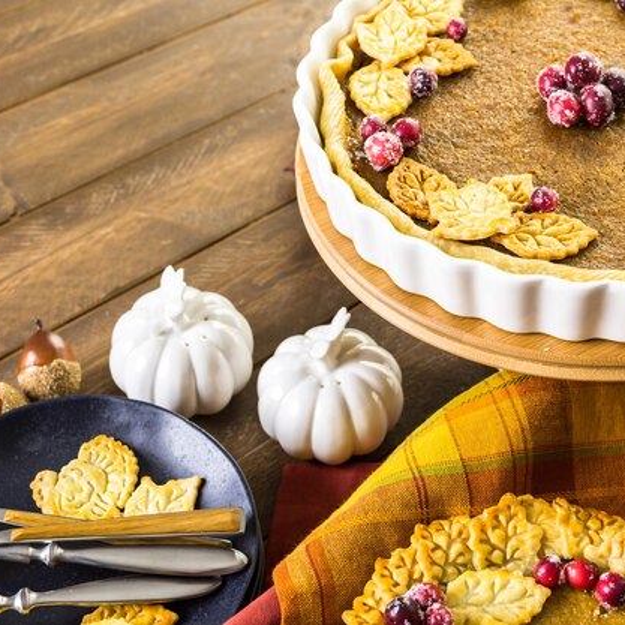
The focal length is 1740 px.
How far off is the leaf-shaped cookie @ x=547, y=237 from whoever took this picture? I need it in millimeters. Leave out the unit.
822

In this picture, how far from the camera is the white ceramic pumpkin figurine @ x=330, y=393? I need it in millimeters. Leave out the unit.
898

Tell me how far it is between the white ceramic pumpkin figurine @ x=330, y=393 and the leaf-shaped cookie @ x=547, y=237. I need it in millimeters. Leave out the unit.
151

need distance the point at x=514, y=517 to the point at x=15, y=480
I need it in millimeters. Leave out the unit.
256

Let me know the depth of the point at x=514, y=517. I need it in millimeters. Leave out the unit.
814

Measure the straight-line distance from the point at x=430, y=231 to the point at x=588, y=412. I need it in millimeters. Leave out the unit.
121

